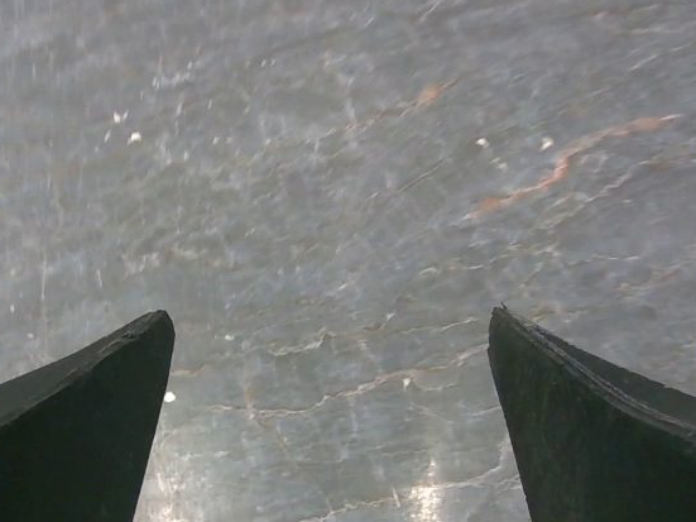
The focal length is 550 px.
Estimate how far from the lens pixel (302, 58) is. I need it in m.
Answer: Depth: 0.439 meters.
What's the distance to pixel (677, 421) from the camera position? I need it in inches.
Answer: About 3.0 inches from the camera.
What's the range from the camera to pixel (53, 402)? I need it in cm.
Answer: I'd estimate 8.6 centimeters.
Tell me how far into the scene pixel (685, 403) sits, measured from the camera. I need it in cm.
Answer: It's about 8.5 centimeters away.
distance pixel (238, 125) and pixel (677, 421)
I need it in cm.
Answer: It comes to 39.2 centimeters.
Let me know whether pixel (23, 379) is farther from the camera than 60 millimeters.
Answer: yes
